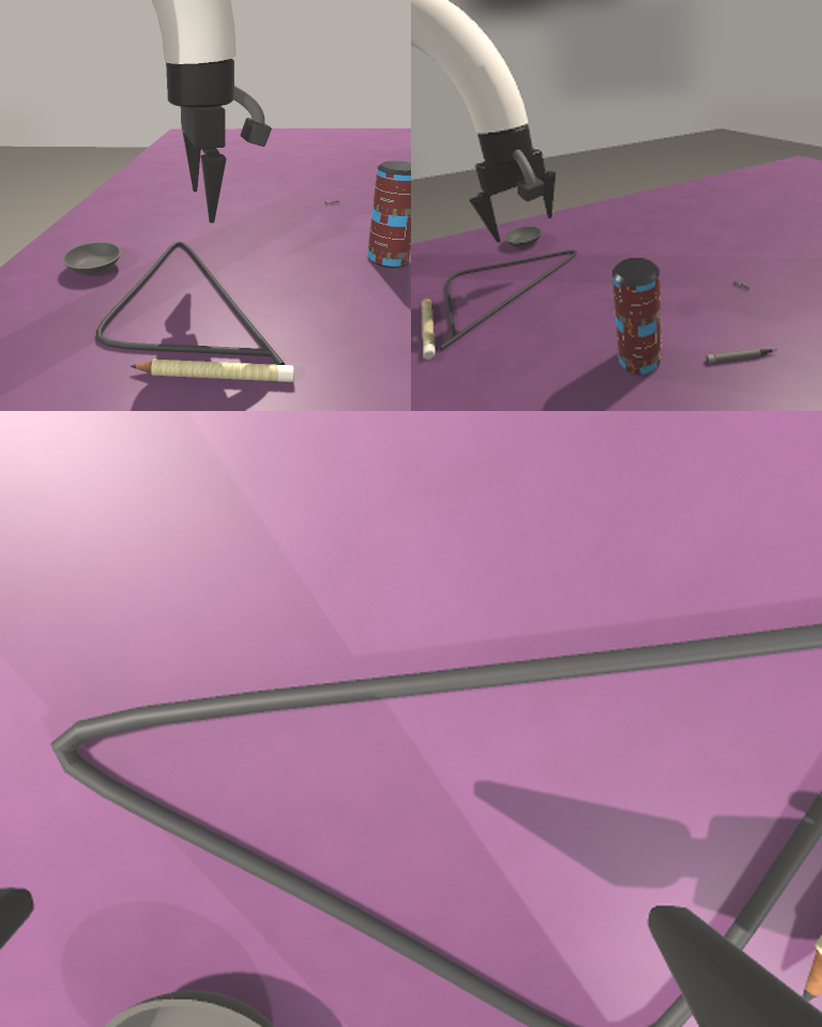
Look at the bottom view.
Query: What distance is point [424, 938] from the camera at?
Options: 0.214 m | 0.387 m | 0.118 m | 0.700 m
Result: 0.214 m
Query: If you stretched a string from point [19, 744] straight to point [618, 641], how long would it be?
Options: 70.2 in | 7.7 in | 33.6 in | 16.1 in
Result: 7.7 in
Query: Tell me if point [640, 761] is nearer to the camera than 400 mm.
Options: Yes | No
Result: Yes
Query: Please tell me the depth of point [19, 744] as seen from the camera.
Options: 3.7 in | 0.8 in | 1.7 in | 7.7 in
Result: 7.7 in
